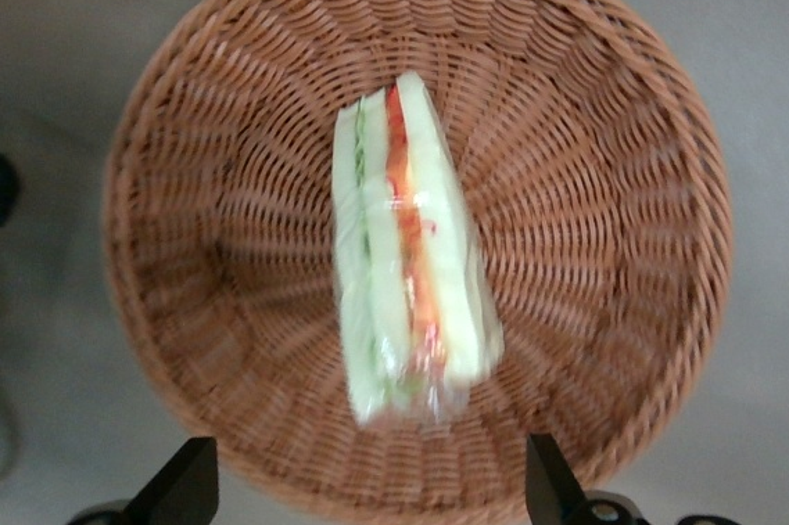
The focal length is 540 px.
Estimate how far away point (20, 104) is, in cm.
30.1
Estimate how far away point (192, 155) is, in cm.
27.1
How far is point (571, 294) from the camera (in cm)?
29.2
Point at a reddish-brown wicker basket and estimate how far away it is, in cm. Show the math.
Location: (264, 74)
Opposite edges: (138, 359), (695, 95)
Apparent size = √((695 - 138)² + (359 - 95)²) = 616 px
Real size ≈ 28.9 cm
Depth = focal length × real size / apparent size = 540 × 28.9 / 616 = 25.3 cm
